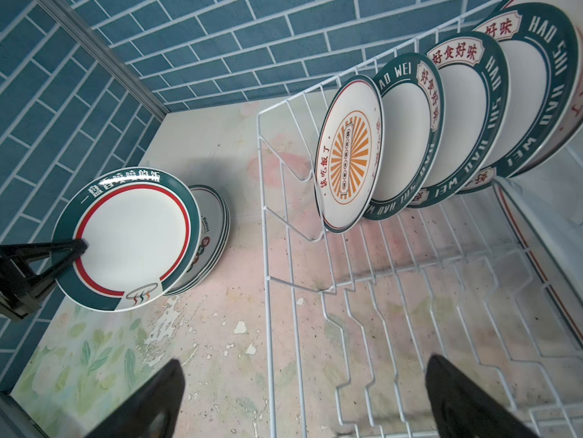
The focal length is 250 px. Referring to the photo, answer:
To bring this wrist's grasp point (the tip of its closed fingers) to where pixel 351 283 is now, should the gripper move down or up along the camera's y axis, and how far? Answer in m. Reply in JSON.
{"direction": "down", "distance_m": 0.030}

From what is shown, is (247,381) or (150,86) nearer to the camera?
(247,381)

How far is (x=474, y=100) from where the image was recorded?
0.822 ft

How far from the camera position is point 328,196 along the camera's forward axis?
1.231 ft

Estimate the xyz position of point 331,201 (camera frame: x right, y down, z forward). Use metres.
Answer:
(0.061, -0.023, 0.364)

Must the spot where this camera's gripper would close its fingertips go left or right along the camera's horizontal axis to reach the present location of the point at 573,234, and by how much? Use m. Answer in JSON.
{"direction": "right", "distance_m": 0.148}

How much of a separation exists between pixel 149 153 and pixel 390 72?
0.648 m

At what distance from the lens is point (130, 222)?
37.3 cm

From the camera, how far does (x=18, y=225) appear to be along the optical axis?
548 millimetres

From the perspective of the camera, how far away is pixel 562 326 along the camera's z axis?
0.749 feet

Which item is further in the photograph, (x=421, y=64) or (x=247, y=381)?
(x=247, y=381)

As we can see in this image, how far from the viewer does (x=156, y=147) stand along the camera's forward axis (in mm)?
705

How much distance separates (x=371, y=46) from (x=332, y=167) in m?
0.255

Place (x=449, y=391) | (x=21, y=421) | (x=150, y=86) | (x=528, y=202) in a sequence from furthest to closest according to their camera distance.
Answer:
(x=150, y=86) → (x=21, y=421) → (x=528, y=202) → (x=449, y=391)

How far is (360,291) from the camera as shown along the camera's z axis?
0.323 m

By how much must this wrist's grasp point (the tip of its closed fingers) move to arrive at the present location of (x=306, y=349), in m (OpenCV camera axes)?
(0.018, 0.107, 0.226)

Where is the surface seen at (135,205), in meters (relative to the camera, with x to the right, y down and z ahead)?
(-0.232, -0.018, 0.379)

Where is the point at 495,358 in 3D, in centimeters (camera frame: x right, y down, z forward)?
(21.1, 13.4, 23.9)

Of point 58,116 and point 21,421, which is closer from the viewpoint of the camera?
point 21,421

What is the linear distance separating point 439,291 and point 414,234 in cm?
7.4

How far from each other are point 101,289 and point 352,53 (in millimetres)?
552

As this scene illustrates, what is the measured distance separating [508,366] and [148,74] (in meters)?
0.907

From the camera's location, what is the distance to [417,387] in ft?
0.837

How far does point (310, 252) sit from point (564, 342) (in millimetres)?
288

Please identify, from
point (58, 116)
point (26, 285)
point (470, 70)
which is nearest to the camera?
point (470, 70)

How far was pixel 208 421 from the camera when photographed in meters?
0.328

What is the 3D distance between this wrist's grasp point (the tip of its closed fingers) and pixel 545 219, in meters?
0.151
